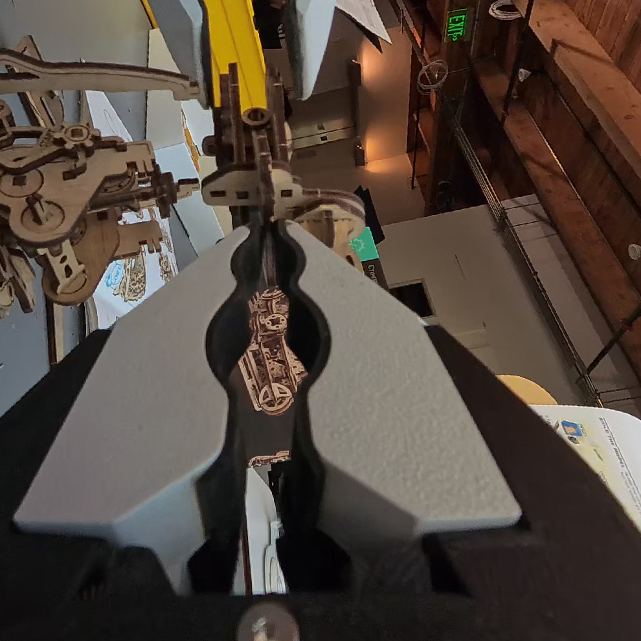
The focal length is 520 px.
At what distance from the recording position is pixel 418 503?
2.76 inches

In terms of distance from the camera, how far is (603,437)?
1.941 ft

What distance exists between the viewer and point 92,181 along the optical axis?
0.132 m

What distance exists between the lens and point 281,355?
42.6 centimetres

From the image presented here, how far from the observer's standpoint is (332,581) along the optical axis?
41.4cm

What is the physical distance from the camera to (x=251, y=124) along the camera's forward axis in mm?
148

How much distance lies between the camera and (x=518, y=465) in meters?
0.076

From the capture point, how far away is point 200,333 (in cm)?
9.3

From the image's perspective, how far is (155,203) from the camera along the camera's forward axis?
15.5 centimetres

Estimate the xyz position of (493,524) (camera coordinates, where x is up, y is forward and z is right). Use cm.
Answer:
(-2.4, 6.9, 2.0)

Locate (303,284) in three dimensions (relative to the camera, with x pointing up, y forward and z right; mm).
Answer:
(8, 107, -4)

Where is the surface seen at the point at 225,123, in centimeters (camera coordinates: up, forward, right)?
(5.9, 14.7, -2.9)
